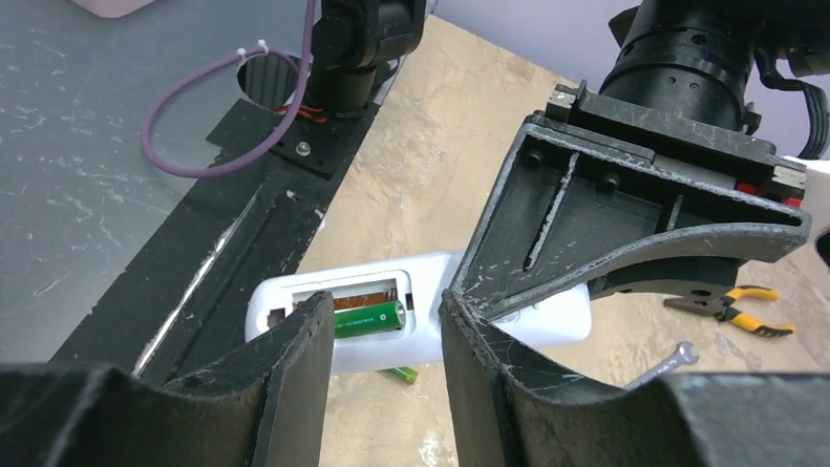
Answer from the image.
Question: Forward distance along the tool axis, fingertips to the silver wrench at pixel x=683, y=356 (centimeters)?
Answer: ~12.0 cm.

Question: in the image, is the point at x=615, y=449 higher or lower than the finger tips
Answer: Lower.

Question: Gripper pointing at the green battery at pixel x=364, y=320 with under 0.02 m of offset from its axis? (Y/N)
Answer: N.

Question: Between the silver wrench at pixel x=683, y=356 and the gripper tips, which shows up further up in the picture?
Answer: The gripper tips.

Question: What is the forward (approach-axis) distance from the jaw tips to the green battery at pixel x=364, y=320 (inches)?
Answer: ~0.4 in.

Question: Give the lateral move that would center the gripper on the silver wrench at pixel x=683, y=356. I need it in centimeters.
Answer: 28.0 cm to the right.

